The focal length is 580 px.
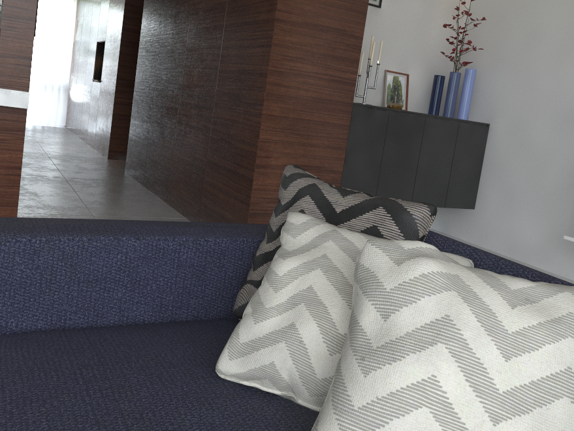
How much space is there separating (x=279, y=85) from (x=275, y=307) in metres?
2.04

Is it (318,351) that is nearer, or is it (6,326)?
(318,351)

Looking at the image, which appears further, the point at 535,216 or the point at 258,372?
the point at 535,216

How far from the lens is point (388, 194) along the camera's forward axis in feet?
11.5

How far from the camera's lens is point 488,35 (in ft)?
12.6

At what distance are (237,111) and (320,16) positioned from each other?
699 millimetres

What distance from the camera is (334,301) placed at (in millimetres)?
1071

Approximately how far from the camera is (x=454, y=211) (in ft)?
13.4

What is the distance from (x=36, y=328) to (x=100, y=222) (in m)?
0.27

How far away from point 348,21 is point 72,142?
5175 mm

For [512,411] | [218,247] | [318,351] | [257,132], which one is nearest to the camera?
[512,411]

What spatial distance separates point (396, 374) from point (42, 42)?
9203 mm

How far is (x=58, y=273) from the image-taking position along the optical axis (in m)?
1.25

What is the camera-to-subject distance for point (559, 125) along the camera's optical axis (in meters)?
3.37

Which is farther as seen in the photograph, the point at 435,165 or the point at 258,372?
the point at 435,165

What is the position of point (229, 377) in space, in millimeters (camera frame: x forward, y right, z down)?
(1072, -104, 291)

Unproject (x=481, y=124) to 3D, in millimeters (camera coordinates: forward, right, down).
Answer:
(3781, 1288, -602)

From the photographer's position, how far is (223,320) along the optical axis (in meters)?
1.45

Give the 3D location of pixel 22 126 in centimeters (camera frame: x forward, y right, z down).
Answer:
(210, -97, -33)

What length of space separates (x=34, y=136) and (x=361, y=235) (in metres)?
7.12

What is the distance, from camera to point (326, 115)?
314 centimetres

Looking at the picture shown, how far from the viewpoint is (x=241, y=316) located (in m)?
1.40

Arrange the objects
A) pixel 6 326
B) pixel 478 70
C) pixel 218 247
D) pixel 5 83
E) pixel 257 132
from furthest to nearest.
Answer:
pixel 478 70
pixel 257 132
pixel 5 83
pixel 218 247
pixel 6 326
